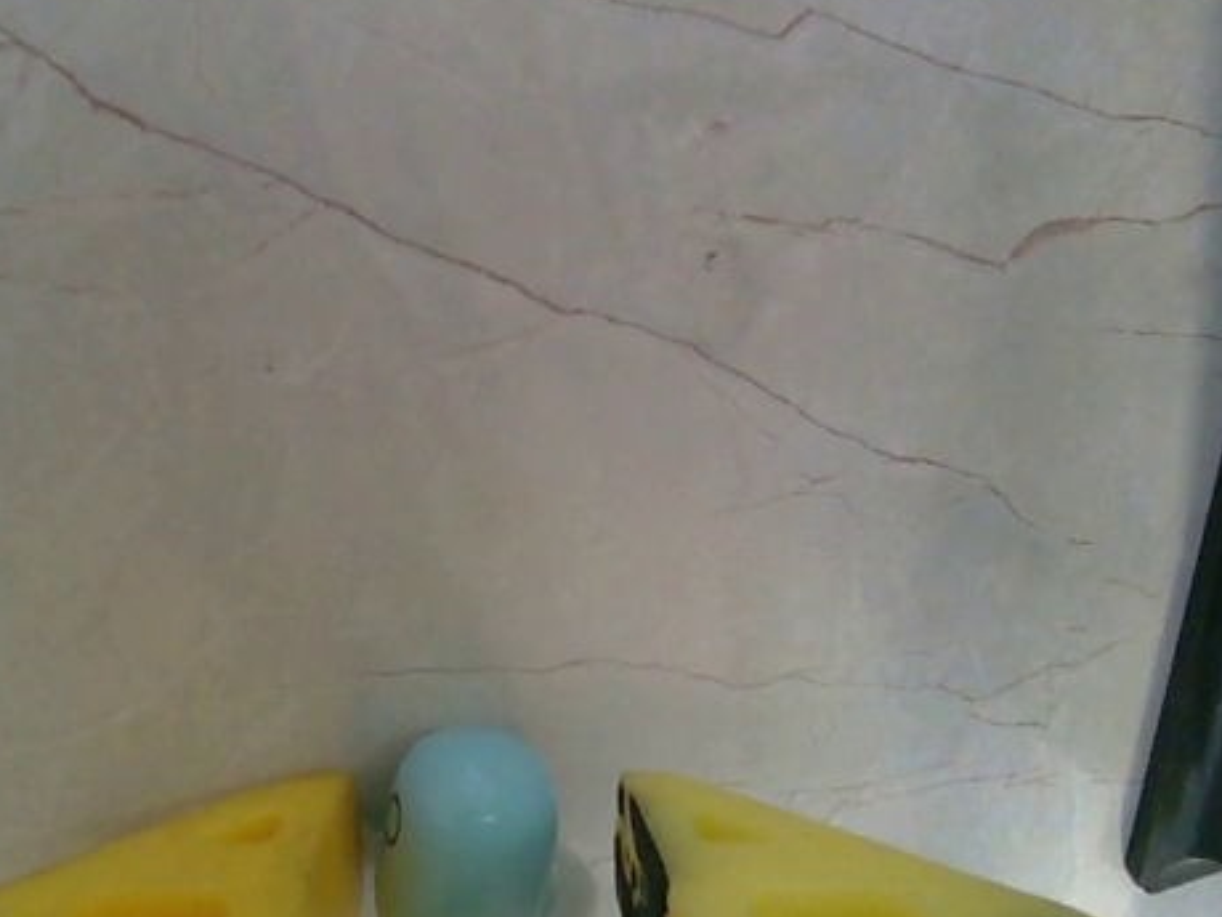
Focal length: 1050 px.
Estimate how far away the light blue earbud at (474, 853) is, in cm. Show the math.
Physical size ≈ 1.5 cm
Edges: (381, 853), (553, 853)
Size in the image = 553 - 381 = 172 px
Depth = focal length * physical size / size in the image = 1050 * 1.5 / 172 = 9.2 cm
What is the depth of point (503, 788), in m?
0.09
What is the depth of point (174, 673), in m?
0.08
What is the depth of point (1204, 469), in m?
0.12
